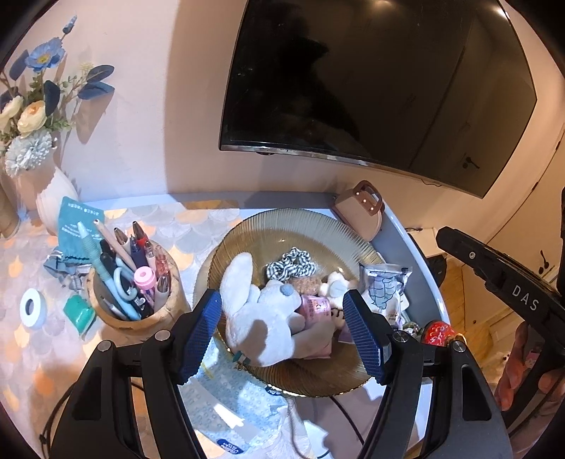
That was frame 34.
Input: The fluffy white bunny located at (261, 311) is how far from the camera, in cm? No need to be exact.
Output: 21 cm
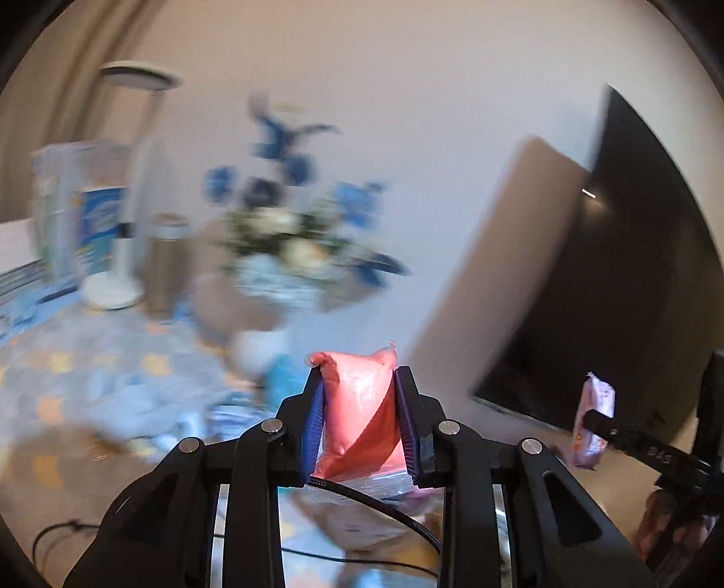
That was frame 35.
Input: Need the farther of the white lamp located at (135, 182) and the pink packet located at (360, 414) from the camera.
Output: the white lamp
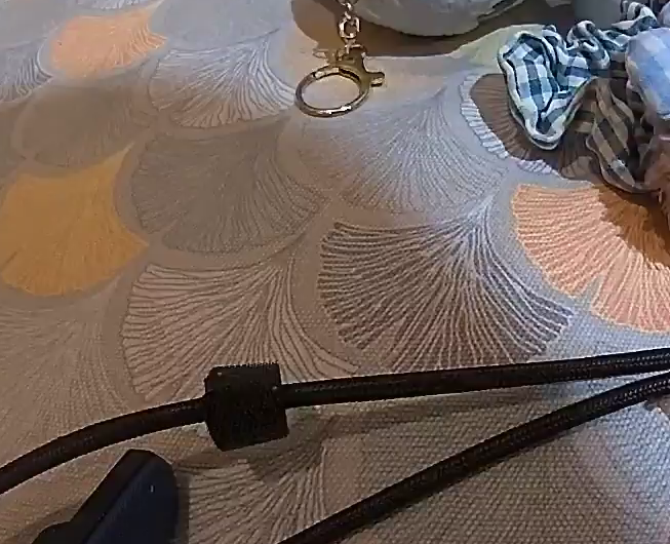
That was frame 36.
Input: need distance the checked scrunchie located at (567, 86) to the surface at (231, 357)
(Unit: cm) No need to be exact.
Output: 10 cm
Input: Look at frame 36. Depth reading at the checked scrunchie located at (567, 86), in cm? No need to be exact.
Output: 14 cm
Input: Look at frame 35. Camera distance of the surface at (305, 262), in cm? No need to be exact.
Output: 32 cm
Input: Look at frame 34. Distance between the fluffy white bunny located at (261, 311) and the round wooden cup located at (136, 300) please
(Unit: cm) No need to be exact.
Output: 13 cm
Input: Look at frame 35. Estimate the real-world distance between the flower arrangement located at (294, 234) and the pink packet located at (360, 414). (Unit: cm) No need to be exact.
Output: 28 cm
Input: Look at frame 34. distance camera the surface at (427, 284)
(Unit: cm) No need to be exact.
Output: 30 cm
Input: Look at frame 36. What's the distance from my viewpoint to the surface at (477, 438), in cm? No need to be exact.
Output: 11 cm
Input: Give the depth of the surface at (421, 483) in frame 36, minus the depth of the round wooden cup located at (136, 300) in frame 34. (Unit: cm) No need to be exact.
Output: -6 cm
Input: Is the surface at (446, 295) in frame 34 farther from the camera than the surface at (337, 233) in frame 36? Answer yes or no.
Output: yes
